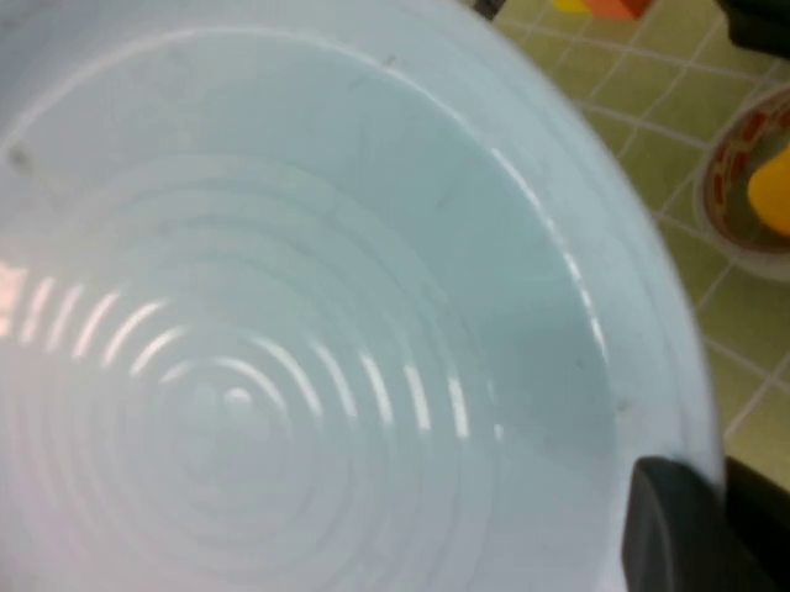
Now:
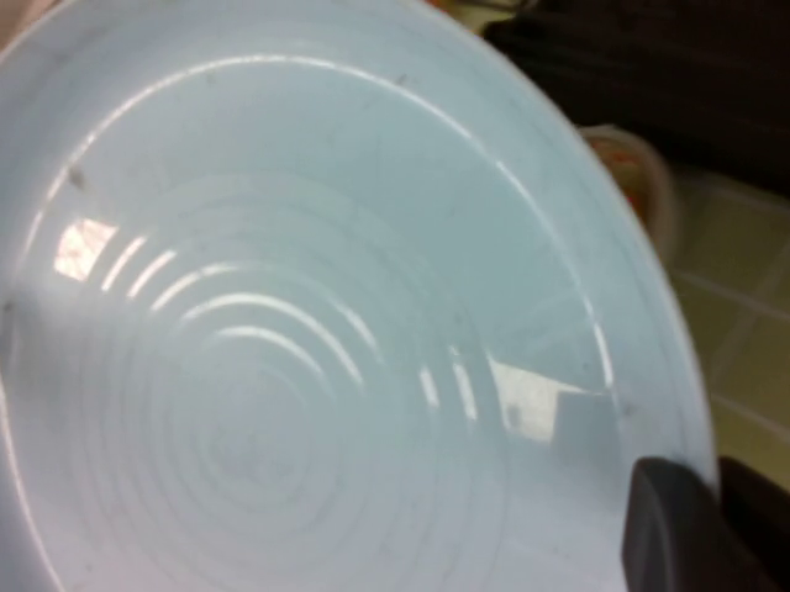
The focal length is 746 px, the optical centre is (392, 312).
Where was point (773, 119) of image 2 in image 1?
out of view
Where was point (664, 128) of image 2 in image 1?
out of view
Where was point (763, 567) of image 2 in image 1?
on the gripper
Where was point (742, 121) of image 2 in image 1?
out of view
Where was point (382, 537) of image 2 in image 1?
hidden
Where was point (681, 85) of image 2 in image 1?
out of view
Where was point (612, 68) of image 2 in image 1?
out of view
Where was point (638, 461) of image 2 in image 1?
on the gripper
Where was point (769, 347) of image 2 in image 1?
out of view
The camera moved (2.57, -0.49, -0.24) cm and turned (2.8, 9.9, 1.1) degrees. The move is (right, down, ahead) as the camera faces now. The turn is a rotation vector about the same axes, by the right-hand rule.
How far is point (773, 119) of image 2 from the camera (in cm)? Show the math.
Same point in image 1: out of view, so can't triangulate
Estimated depth ~ 30.0 cm
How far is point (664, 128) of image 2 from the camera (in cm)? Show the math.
Same point in image 1: out of view, so can't triangulate
Estimated depth ~ 33.4 cm
